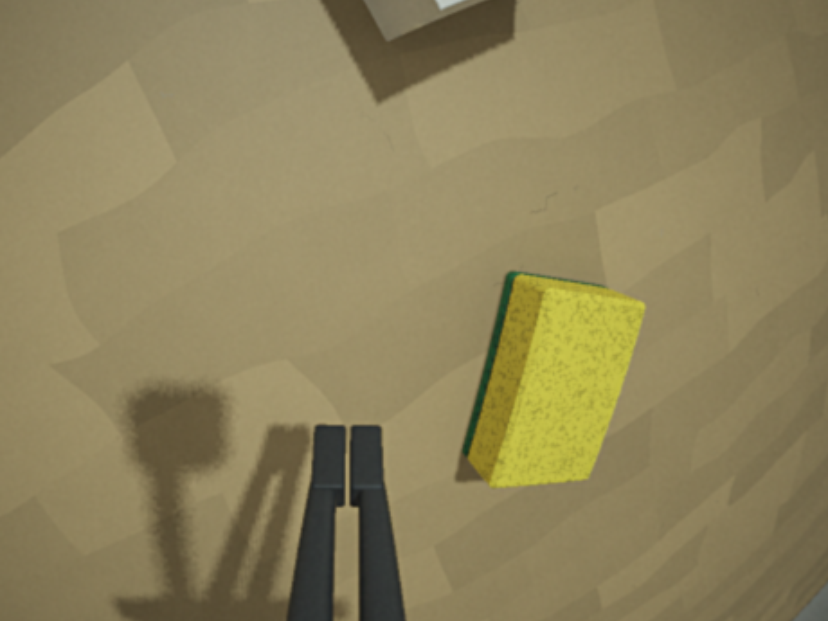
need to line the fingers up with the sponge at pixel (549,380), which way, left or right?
Right.

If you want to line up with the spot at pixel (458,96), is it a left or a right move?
Right.

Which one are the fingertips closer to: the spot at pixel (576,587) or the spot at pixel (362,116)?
The spot at pixel (362,116).

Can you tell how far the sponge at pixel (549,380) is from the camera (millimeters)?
192 millimeters.

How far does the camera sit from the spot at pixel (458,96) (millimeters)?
181 millimeters.

